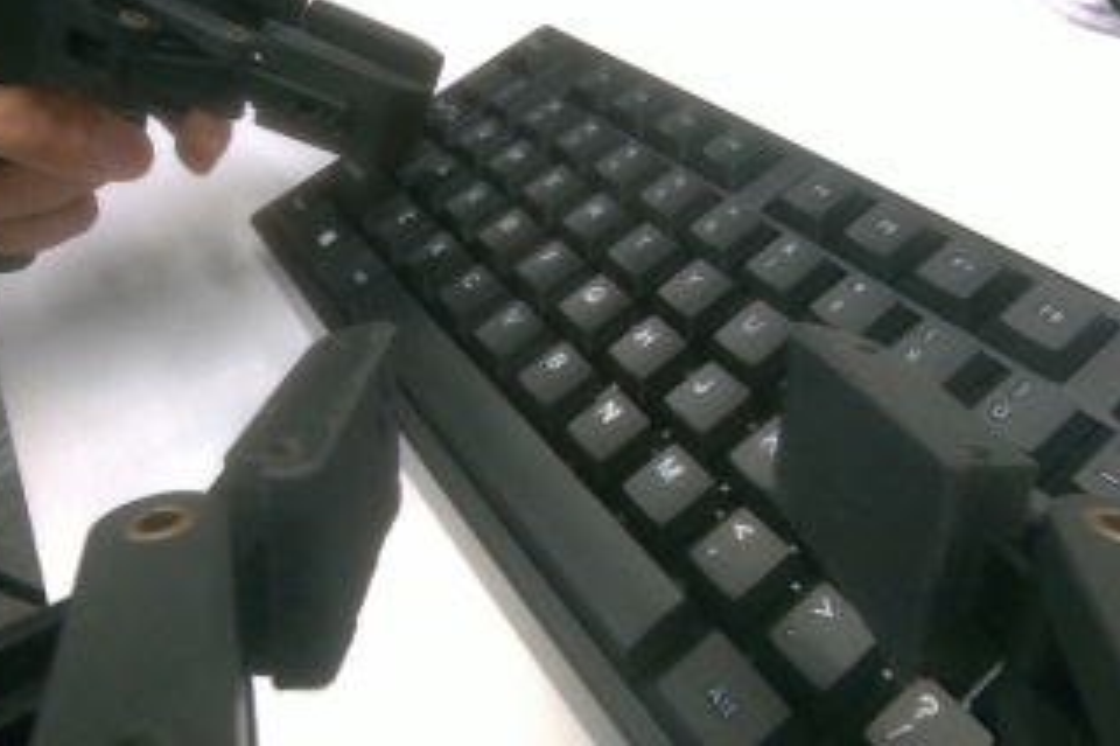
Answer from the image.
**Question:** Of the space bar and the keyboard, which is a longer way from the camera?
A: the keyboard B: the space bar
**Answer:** A: the keyboard

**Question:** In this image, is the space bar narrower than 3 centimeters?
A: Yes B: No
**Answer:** A: Yes

